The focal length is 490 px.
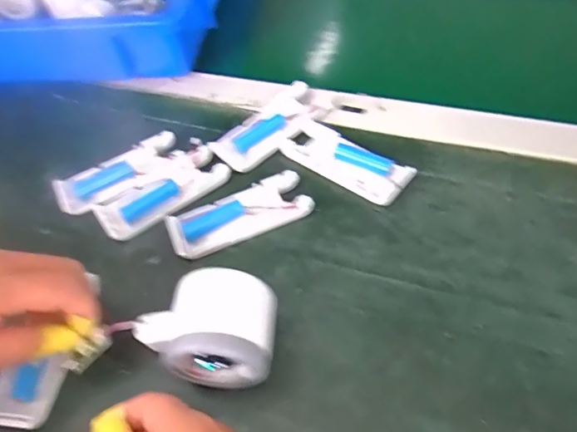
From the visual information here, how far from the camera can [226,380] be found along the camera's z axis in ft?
0.976

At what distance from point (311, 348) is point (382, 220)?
11.2 cm

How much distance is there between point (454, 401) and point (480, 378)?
0.022 meters

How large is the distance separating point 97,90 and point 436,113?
0.327 metres

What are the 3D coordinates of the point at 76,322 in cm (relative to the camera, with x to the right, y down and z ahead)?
(-12.9, 6.5, 30.0)

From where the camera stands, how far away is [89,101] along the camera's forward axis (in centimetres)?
48.8

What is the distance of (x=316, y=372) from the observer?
305 mm

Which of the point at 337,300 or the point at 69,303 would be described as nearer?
the point at 69,303

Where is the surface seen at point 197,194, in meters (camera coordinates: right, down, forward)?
(-0.074, -0.017, 0.399)

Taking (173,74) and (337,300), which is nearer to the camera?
(337,300)

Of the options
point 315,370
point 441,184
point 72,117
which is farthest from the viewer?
point 72,117

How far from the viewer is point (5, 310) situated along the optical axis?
27.4 centimetres

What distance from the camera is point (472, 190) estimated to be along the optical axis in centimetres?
37.6

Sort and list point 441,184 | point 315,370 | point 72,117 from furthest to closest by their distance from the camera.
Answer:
point 72,117, point 441,184, point 315,370

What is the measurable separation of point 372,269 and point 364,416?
10.0 centimetres

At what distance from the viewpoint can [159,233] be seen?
38.1 centimetres

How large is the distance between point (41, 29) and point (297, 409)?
388 mm

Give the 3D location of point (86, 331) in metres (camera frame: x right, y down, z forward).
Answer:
(-0.126, 0.072, 0.304)

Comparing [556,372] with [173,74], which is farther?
[173,74]

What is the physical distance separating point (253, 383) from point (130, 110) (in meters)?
0.295

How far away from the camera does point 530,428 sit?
273 millimetres

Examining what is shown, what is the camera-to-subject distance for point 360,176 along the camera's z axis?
0.385 meters

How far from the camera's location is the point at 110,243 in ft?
1.252
